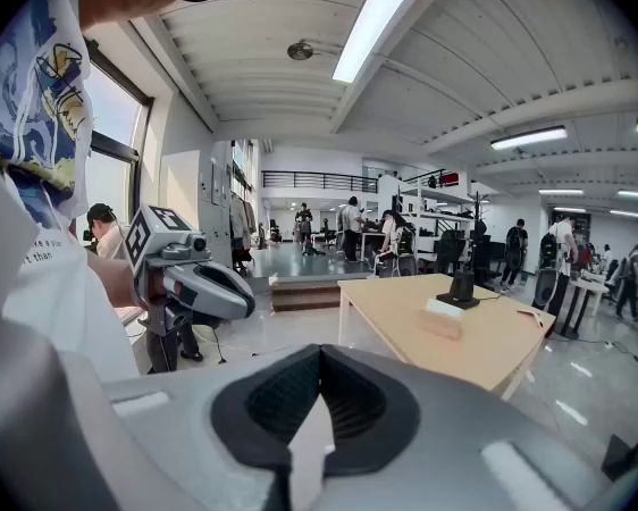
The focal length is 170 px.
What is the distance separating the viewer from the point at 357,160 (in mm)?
5361

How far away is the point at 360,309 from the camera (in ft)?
2.59

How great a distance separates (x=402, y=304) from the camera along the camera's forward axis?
31.29 inches

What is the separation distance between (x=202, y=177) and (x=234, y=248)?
173.1 cm

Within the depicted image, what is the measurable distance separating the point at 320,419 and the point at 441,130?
398.5 centimetres

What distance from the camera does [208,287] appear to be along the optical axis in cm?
15.8

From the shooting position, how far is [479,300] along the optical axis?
712 millimetres

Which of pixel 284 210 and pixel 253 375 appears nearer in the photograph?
pixel 253 375

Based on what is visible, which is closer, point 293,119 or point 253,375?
point 253,375

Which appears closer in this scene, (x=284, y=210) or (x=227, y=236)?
(x=227, y=236)

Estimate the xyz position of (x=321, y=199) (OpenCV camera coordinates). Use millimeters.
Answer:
(91, -1858, 5512)

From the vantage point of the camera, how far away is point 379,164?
5403 mm

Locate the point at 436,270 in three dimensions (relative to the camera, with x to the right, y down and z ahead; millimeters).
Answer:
(1744, 220, 2243)

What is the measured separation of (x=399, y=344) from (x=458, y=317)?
238 millimetres

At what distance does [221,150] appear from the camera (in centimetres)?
260.5

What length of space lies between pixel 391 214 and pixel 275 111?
2.40 meters

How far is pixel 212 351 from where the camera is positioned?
133.4cm

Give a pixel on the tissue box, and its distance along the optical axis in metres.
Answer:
(444, 317), 0.506 metres
